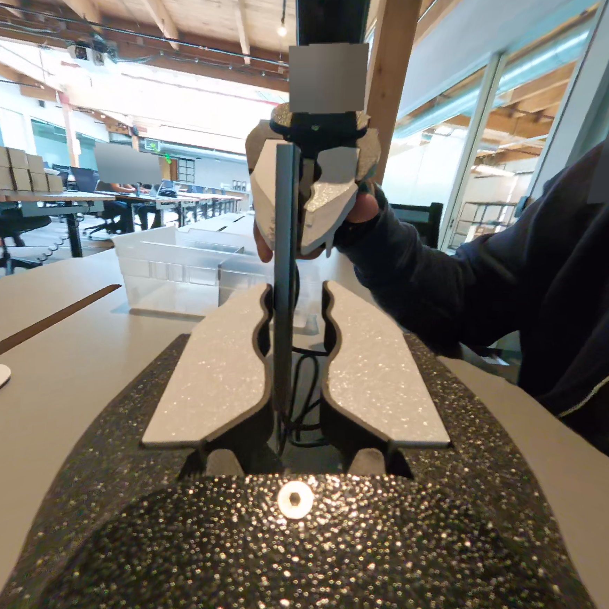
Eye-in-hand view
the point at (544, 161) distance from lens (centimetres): 195.9
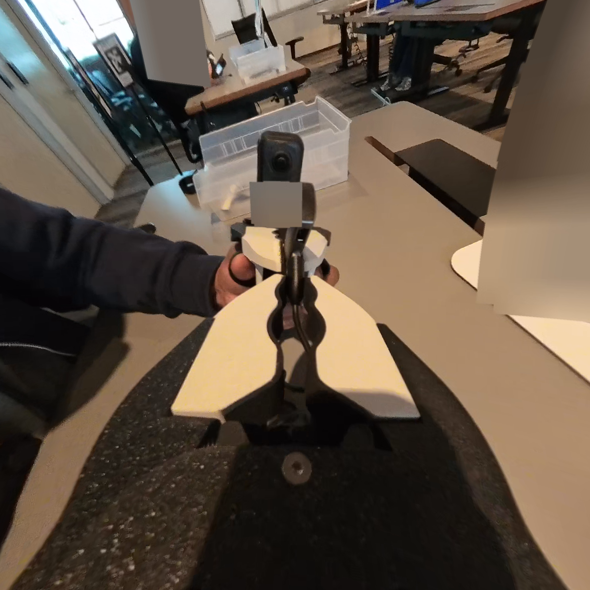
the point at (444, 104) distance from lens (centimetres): 247.1
